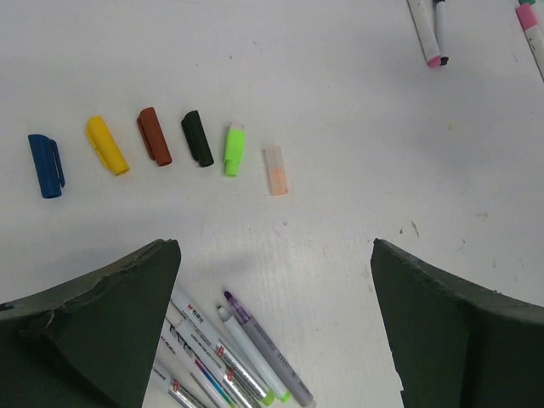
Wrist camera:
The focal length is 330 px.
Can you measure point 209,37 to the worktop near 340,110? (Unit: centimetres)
around 12.8 centimetres
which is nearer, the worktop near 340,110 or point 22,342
point 22,342
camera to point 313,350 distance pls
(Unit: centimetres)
around 25.4 centimetres
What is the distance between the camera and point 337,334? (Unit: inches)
around 10.3 inches
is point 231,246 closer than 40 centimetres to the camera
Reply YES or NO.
YES
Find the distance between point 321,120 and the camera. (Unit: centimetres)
around 29.2 centimetres
